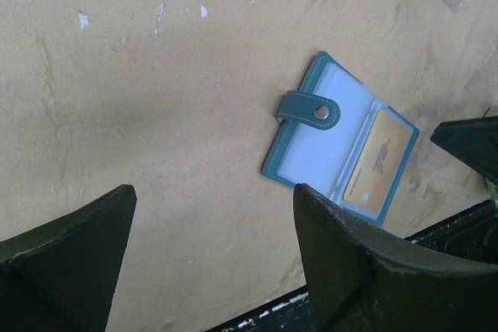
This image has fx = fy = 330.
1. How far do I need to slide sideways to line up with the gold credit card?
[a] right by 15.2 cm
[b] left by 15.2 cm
[a] right by 15.2 cm
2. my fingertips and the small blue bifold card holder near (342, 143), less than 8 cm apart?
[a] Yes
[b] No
[b] No
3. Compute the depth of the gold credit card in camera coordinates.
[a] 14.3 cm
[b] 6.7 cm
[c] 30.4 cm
[c] 30.4 cm
